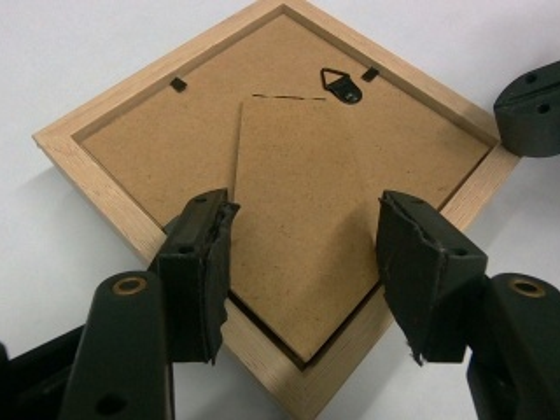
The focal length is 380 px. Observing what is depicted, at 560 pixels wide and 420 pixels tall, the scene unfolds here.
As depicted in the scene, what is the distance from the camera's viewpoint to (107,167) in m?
0.121

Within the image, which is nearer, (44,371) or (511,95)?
(44,371)

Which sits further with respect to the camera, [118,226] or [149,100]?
[149,100]

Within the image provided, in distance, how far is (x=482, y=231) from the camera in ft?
0.488

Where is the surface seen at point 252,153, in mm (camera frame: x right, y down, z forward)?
(-9, -18, 122)

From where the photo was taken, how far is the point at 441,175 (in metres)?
0.128

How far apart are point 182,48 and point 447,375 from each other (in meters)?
0.149

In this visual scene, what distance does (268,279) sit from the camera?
0.317 feet

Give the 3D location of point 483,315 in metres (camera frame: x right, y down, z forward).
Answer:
(0.036, 0.019, 0.067)

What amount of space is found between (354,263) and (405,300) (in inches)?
0.76

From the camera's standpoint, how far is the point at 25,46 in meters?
0.184

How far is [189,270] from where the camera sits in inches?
2.64

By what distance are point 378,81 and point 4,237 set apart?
0.152 m

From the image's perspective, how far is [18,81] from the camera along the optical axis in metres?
0.172

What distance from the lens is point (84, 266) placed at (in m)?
0.133

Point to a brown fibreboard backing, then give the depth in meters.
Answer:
(160,149), 0.126 meters

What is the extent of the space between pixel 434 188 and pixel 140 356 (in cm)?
10.5

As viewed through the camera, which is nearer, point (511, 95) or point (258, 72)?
point (511, 95)
